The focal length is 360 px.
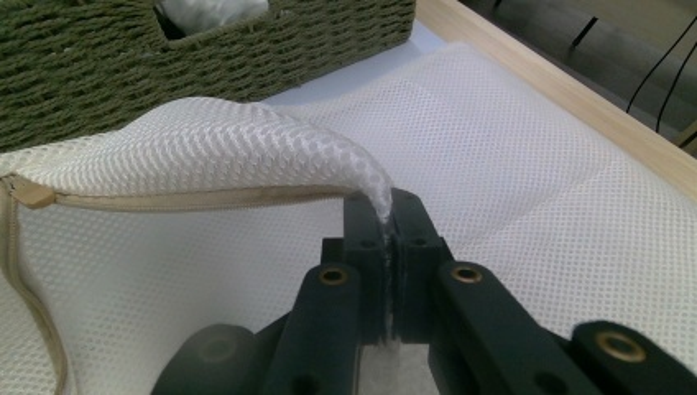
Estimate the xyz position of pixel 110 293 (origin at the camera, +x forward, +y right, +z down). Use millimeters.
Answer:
(214, -143, 58)

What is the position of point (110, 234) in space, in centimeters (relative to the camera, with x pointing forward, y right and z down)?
(23.6, -15.8, 2.5)

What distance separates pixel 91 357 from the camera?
196 mm

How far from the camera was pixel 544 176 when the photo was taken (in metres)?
0.266

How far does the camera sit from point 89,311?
8.22 inches

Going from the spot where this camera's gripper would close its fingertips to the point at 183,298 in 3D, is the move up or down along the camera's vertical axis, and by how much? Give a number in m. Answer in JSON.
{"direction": "down", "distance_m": 0.054}

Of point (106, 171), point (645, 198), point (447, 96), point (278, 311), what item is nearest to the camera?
point (106, 171)

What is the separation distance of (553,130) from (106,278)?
0.339 metres

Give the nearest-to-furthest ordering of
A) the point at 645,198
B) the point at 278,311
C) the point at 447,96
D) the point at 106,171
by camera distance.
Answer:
the point at 106,171, the point at 278,311, the point at 645,198, the point at 447,96

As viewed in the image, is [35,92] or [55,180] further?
[35,92]

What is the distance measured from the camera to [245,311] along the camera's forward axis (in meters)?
0.208

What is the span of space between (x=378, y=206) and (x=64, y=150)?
126 mm

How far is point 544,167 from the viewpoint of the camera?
0.887 ft

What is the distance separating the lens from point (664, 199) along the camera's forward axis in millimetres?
253

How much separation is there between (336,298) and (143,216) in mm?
228

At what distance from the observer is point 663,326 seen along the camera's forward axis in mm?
207

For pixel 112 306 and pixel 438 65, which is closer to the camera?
pixel 112 306

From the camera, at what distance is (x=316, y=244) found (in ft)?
0.767

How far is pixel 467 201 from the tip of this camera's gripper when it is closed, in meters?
0.163

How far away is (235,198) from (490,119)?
0.802 ft

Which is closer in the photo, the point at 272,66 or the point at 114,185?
the point at 114,185

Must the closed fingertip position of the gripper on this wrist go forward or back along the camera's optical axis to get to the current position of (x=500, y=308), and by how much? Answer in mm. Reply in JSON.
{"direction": "back", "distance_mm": 52}

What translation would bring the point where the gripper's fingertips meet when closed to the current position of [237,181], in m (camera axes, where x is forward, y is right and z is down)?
(0.001, -0.044, -0.011)

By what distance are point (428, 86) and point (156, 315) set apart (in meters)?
0.273

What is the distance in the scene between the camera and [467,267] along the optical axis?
7.3 centimetres

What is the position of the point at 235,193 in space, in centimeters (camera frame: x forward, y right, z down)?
(11.9, -3.7, -0.1)

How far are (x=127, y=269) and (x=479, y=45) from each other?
40.3 centimetres
